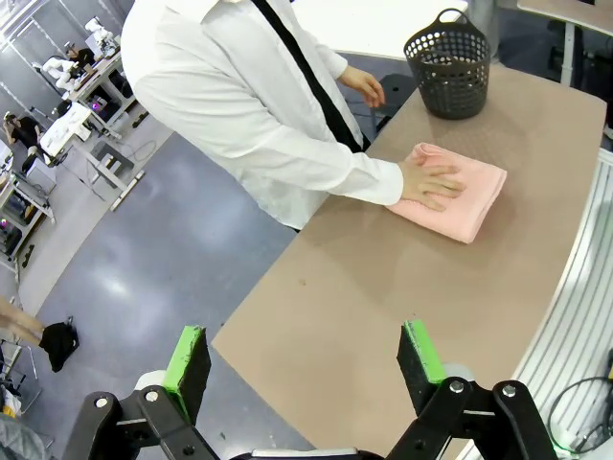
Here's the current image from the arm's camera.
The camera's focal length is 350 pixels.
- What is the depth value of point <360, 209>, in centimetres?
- 84.3cm
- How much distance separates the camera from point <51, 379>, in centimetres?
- 213.8cm
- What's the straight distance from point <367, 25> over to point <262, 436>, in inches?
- 76.4in
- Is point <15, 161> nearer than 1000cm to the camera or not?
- yes
